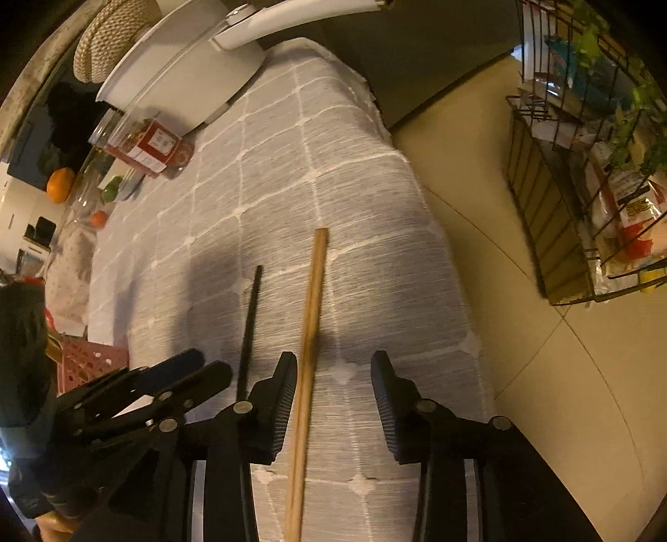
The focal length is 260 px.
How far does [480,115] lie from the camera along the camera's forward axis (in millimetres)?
444

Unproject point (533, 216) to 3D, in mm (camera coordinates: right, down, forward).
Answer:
(318, -122, 307)

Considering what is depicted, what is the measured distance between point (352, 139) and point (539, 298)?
0.412 metres

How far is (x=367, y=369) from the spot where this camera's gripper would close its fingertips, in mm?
17

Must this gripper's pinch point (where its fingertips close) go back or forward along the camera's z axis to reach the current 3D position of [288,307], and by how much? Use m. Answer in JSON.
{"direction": "forward", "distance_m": 0.034}

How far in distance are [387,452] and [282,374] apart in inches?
3.00

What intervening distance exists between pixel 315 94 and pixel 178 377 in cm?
27.7

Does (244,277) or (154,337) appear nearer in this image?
(244,277)

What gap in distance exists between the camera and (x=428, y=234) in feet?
0.457

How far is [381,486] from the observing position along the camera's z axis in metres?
0.113

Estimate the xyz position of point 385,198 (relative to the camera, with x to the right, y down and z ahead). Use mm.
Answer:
(32, -59, 152)

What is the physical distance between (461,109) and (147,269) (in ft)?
2.391

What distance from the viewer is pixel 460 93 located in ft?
1.551

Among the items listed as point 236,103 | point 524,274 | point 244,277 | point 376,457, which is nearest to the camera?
point 376,457

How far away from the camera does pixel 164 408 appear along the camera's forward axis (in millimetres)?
92

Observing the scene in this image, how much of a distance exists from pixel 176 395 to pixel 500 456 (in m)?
0.145

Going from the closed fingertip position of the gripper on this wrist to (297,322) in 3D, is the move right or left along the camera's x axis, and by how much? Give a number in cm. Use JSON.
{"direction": "left", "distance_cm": 2.5}

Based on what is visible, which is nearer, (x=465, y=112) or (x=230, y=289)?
(x=230, y=289)

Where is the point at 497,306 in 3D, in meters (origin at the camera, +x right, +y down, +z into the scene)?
(0.282, 0.024, 0.382)

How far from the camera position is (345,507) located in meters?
0.117

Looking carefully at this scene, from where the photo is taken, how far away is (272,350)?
161mm

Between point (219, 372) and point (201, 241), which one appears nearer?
point (219, 372)

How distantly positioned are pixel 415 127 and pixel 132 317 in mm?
666

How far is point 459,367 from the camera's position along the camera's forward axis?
0.116 metres

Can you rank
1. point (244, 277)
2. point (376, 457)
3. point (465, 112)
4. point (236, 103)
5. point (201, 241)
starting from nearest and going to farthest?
point (376, 457)
point (244, 277)
point (201, 241)
point (236, 103)
point (465, 112)

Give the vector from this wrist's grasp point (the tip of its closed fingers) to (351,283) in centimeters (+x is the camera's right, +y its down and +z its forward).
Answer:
(0.8, -4.2, 2.0)

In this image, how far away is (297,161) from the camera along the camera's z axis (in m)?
0.188
